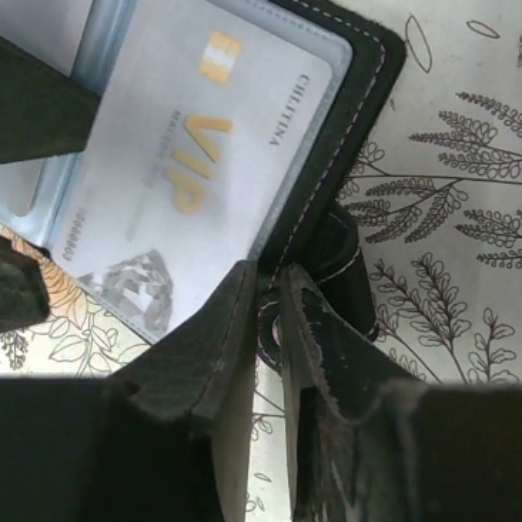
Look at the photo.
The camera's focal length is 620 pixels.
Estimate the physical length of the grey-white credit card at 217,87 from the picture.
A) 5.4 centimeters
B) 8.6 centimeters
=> B
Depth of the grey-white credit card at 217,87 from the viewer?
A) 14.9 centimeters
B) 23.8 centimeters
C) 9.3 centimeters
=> A
